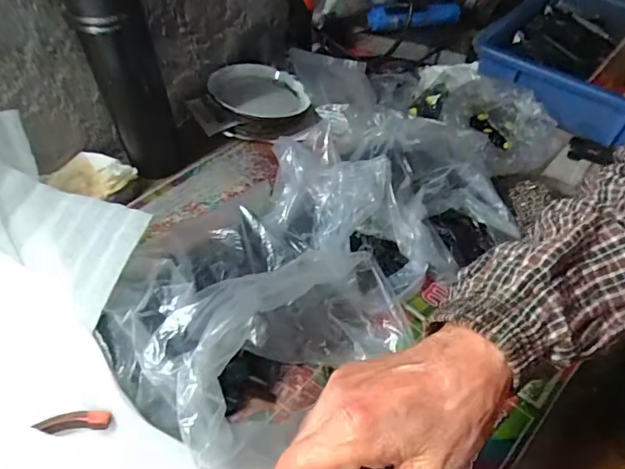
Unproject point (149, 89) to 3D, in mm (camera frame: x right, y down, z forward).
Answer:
(-189, -167, 514)

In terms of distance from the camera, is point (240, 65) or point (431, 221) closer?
point (431, 221)

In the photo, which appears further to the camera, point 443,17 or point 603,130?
point 443,17

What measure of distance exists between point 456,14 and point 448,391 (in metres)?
0.742

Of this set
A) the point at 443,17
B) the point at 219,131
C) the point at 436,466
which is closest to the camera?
the point at 436,466

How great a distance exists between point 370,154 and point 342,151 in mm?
66

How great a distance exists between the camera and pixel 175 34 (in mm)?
577

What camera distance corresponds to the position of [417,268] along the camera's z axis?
0.450 meters

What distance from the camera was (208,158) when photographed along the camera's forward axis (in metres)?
0.592

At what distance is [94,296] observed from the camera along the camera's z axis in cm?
37.7

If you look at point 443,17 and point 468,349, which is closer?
point 468,349

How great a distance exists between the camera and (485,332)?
218 mm

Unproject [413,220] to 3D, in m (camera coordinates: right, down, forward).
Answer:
(0.098, -0.013, 0.432)

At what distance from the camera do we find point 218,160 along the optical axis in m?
0.594

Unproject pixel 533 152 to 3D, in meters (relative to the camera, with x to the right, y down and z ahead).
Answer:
(0.277, -0.103, 0.557)

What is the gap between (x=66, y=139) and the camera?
1.746ft

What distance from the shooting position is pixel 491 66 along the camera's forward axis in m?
0.635

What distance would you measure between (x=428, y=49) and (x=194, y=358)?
638mm

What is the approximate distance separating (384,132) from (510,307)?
298 millimetres

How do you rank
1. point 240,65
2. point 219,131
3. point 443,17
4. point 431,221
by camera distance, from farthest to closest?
point 443,17 → point 240,65 → point 219,131 → point 431,221

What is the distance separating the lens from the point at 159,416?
0.328 metres

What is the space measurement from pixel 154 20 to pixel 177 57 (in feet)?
0.185

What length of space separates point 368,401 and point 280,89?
535 mm
